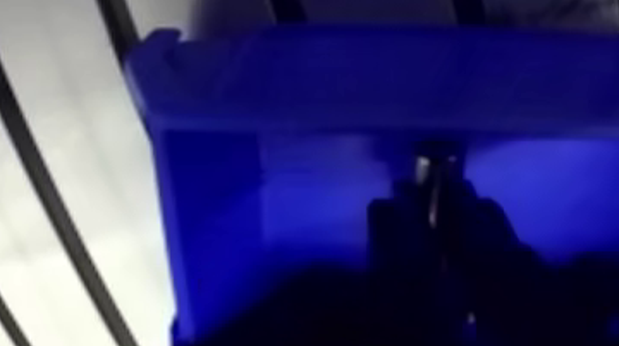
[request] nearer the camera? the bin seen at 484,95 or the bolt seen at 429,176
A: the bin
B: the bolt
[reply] A
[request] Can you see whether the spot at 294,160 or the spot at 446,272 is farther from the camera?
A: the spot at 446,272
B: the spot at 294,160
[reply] B
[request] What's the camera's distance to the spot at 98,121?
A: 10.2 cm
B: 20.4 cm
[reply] B
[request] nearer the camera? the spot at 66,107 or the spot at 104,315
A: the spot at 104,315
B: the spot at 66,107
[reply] B
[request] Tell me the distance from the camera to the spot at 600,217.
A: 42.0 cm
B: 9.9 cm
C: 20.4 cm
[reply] C
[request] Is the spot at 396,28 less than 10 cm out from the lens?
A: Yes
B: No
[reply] B
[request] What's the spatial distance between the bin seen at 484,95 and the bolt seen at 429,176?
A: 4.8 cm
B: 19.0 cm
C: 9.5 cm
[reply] A
